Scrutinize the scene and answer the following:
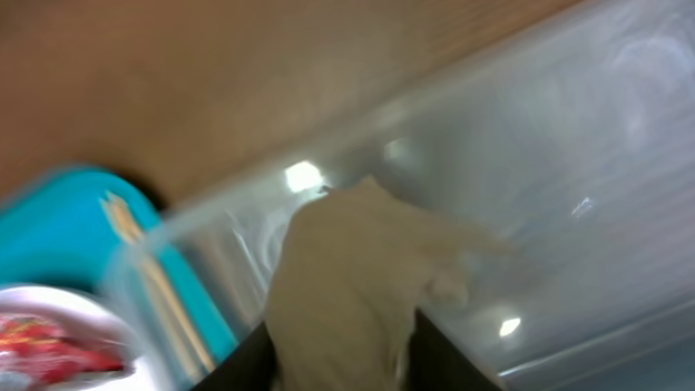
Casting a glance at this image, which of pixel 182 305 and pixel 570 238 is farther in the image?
pixel 182 305

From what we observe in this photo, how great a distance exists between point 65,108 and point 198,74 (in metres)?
0.10

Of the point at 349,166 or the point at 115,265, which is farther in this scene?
the point at 115,265

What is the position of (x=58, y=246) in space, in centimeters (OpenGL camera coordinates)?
(-20.3, -3.6, -25.0)

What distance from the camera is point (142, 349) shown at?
24.7 centimetres

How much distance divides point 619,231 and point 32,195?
37.4 centimetres

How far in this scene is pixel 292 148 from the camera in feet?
0.75

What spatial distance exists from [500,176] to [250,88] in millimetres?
166

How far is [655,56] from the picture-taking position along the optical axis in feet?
0.67

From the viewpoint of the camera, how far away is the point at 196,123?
0.24 meters

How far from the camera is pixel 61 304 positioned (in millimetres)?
237

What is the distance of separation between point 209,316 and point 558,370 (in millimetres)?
228

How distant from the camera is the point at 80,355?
0.24 meters

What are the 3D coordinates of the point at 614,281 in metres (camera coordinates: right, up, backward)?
(0.162, -0.052, -0.218)

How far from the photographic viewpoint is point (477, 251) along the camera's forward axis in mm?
222

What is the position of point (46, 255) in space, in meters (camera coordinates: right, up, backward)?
(-0.213, -0.042, -0.252)

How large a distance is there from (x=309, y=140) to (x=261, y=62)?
0.194 ft

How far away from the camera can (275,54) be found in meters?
0.23

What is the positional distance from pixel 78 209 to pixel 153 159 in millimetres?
65

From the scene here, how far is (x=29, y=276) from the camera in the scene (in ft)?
0.83

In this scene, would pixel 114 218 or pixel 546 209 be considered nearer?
pixel 546 209
